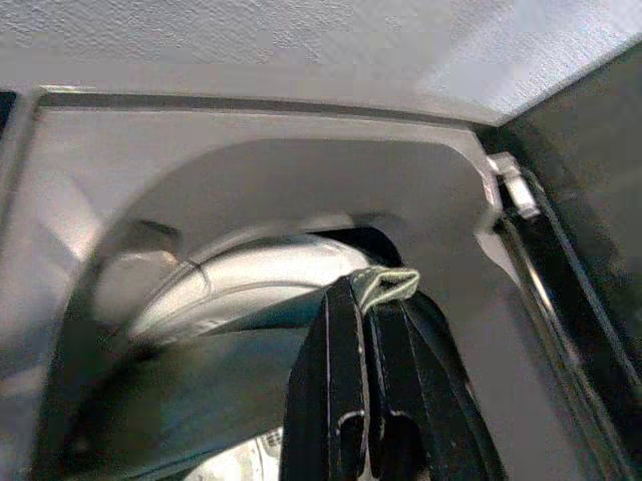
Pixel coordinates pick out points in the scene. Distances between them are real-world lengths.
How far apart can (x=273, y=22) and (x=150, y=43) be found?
4.00 inches

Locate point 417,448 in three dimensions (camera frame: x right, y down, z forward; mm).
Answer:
(16, 35, 66)

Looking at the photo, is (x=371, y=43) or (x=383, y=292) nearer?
(x=383, y=292)

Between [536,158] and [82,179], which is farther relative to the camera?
[536,158]

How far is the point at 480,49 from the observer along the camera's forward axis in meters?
0.480

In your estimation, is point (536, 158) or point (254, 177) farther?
point (536, 158)

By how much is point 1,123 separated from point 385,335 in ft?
0.460

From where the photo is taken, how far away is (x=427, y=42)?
0.434m

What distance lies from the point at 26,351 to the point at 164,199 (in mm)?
72

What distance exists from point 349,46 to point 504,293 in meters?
0.273

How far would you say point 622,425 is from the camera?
0.251 metres

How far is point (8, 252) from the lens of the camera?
122 millimetres

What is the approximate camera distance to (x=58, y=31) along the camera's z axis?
29.2cm

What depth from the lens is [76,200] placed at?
0.138 metres

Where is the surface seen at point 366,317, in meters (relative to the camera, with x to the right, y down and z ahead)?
(0.009, 0.017, 0.084)

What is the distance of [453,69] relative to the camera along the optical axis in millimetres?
493

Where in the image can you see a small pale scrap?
(386, 283)

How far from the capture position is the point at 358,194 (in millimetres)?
258
